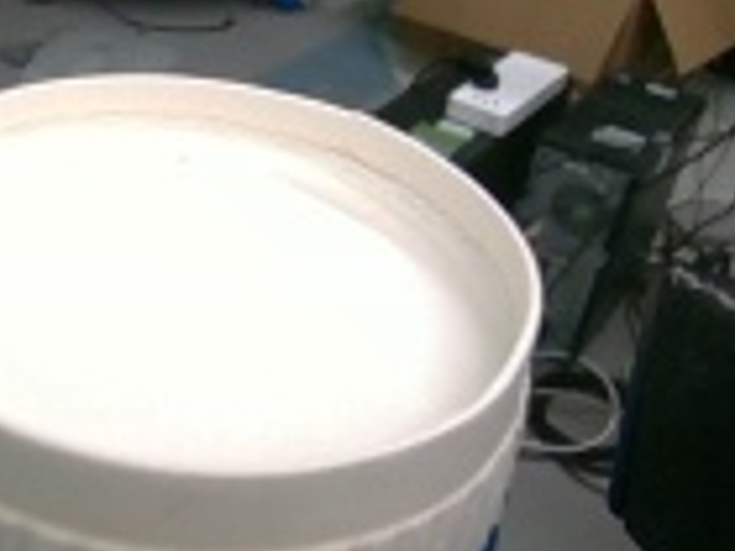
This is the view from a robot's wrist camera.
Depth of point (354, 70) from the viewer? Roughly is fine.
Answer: 2.6 meters
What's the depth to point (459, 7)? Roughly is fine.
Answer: 2.6 meters
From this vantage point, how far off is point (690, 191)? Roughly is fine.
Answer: 2.2 meters
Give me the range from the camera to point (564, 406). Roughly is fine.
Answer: 1.8 meters
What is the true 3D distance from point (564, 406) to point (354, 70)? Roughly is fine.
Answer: 1.1 meters
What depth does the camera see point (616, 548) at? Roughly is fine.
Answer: 1.6 meters
